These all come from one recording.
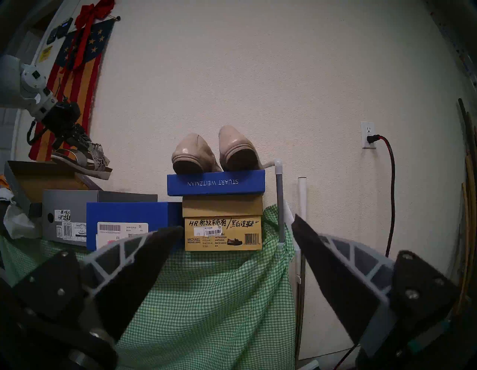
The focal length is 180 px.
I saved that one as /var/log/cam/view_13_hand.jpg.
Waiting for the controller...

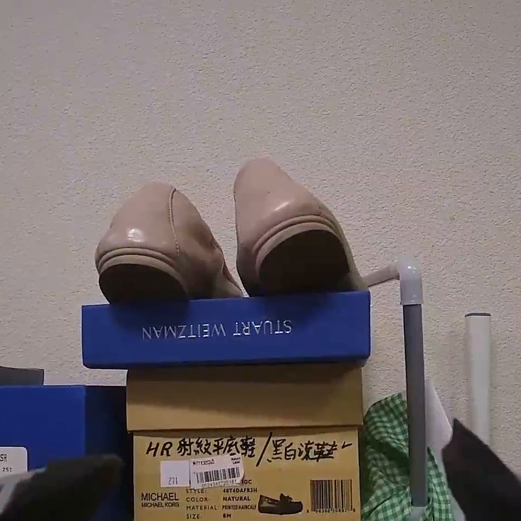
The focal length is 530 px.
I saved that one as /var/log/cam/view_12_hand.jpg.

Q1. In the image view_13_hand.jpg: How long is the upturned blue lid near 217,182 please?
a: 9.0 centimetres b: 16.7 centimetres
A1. b

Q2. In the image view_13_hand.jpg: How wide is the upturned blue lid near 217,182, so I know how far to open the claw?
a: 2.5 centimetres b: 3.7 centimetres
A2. b

